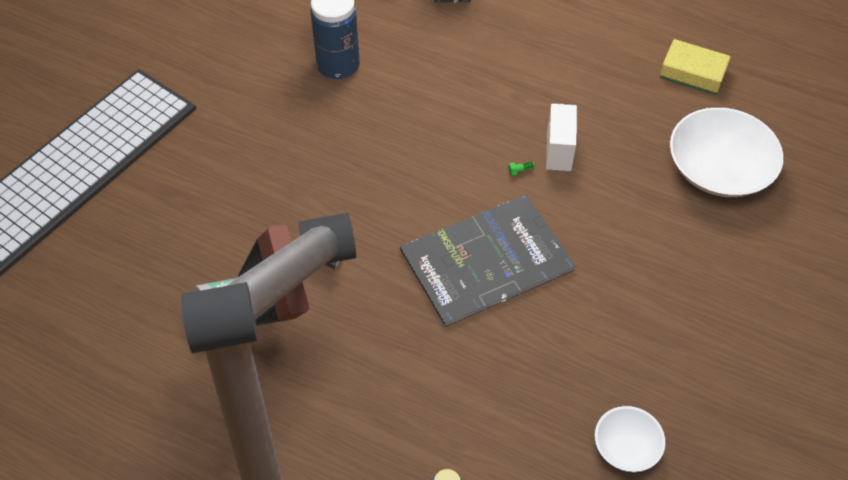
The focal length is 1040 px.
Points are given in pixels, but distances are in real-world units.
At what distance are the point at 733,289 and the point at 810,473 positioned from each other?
0.282 m

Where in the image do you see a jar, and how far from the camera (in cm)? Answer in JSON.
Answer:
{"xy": [335, 37], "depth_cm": 163.6}

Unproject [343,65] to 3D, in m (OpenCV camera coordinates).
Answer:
(-0.130, -0.283, 1.691)

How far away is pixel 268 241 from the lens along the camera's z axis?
1263 mm

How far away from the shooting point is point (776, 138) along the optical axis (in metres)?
1.591

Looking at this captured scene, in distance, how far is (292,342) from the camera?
144.7 cm

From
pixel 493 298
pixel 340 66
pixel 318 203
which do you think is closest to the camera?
pixel 493 298

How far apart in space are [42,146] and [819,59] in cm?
127.4

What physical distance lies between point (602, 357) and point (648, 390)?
7.6cm

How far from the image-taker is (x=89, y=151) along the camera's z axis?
1.614 m

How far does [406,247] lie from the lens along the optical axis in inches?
59.95

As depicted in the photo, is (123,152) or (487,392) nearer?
(487,392)

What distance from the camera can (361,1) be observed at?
1826 mm

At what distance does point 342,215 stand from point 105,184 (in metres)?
0.599

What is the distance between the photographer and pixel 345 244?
113.3 centimetres

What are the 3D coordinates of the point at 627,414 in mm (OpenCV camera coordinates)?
(267, 229, 1368)

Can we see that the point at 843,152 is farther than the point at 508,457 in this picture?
Yes

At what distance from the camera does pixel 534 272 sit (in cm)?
149.9
